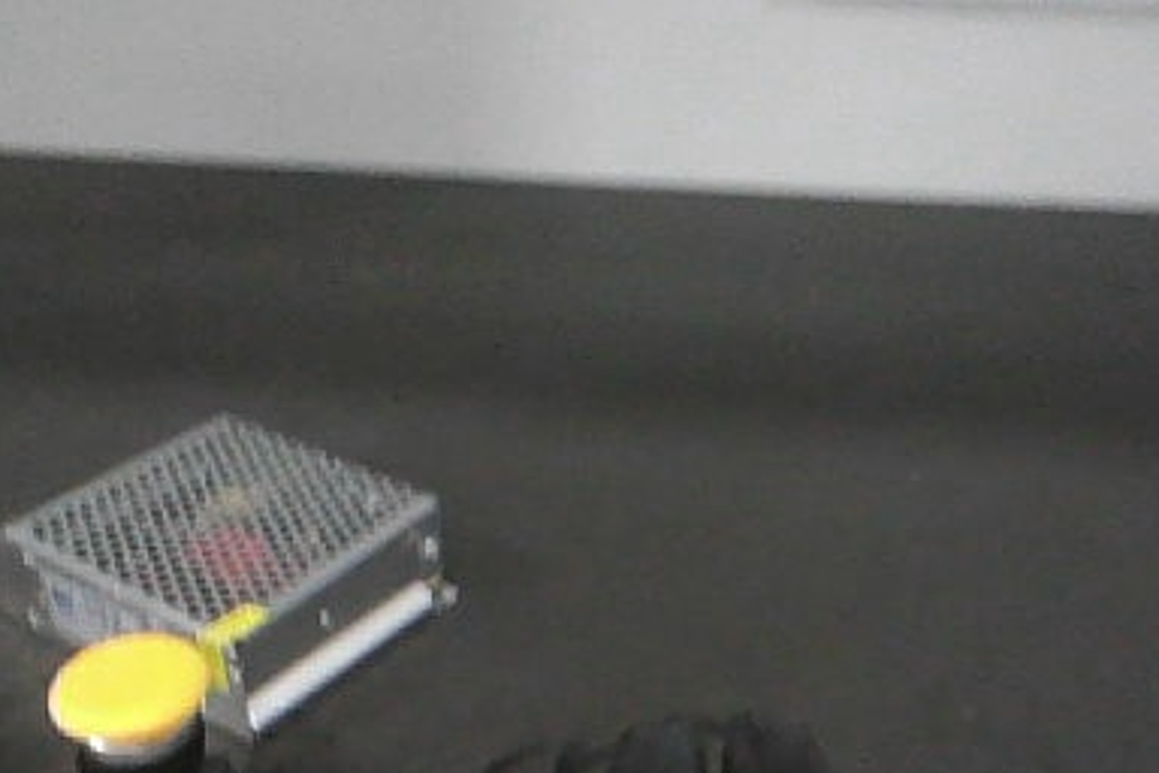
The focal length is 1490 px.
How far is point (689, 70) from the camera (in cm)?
88.7
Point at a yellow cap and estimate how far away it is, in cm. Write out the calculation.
Pixel: (125, 692)
Endpoints: (52, 689), (206, 689)
Span in the image = 206 - 52 = 154 px
Physical span ~ 3.7 cm
Distance = focal length * physical span / span in the image = 1490 * 3.7 / 154 = 35.8 cm
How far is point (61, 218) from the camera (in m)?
0.84
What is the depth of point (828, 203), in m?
0.89
